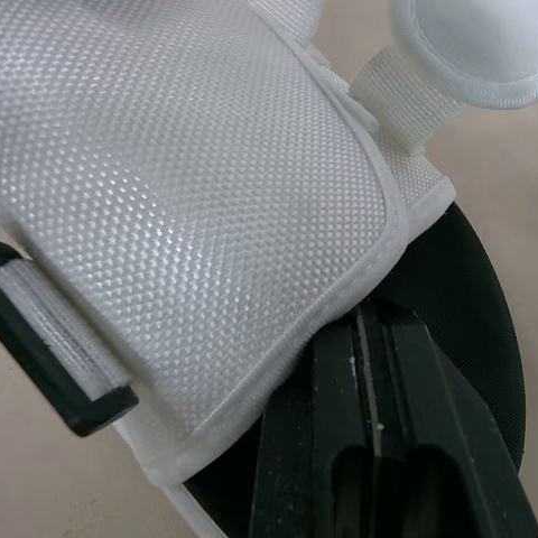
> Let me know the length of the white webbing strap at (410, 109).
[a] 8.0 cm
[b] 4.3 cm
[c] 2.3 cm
c
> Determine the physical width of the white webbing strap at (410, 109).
1.4 cm
